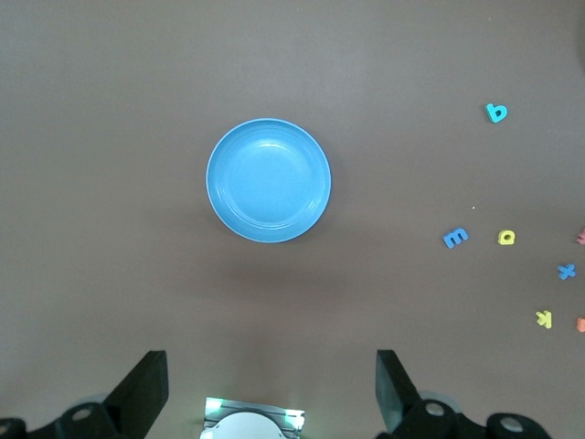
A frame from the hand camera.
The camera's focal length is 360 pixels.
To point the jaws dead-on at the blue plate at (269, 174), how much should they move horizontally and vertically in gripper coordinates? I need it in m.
left 0.033 meters; up 0.105 meters
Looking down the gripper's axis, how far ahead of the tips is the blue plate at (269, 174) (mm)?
422 millimeters
